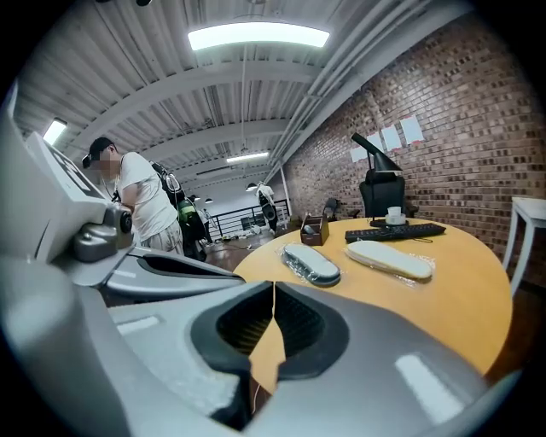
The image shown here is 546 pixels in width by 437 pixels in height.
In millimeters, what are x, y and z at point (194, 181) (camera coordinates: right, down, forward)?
(-3184, -1450, 4520)

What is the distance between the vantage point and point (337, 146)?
206.2cm

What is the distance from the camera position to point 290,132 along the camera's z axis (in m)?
2.834

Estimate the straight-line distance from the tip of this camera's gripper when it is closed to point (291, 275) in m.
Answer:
0.316

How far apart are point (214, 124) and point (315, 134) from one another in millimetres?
2288

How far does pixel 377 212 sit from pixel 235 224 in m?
4.522

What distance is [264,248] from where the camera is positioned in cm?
70.0

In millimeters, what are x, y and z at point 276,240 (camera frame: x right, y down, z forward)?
(15, 142, 807)

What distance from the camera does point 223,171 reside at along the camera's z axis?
4.625m

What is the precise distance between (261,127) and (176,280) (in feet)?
11.262

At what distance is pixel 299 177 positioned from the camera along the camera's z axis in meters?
3.898

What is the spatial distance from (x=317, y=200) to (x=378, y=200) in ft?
6.746

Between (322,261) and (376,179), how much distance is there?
4.641ft

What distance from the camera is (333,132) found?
6.691ft

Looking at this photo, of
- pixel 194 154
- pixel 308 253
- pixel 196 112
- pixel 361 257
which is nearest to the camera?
pixel 361 257

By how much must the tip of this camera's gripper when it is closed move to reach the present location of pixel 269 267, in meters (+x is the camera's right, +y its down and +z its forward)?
(-0.013, 0.136, 0.364)

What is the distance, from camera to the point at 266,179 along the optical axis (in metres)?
5.306

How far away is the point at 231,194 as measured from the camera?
4.973 m

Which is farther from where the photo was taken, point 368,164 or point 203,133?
point 203,133

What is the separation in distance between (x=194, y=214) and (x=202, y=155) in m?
3.689

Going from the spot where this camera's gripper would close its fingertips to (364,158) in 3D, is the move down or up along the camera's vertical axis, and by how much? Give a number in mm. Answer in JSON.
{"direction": "up", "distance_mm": 954}

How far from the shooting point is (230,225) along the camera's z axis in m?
4.824

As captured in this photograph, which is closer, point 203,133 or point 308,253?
point 308,253

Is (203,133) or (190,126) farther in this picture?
(203,133)

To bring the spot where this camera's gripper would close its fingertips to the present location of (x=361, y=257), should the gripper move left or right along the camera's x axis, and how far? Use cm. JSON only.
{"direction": "right", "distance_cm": 26.7}

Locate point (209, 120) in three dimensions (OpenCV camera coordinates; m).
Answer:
(-1.392, -2.082, 2.197)

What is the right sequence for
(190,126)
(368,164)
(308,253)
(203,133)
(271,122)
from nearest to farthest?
(308,253) → (368,164) → (190,126) → (203,133) → (271,122)
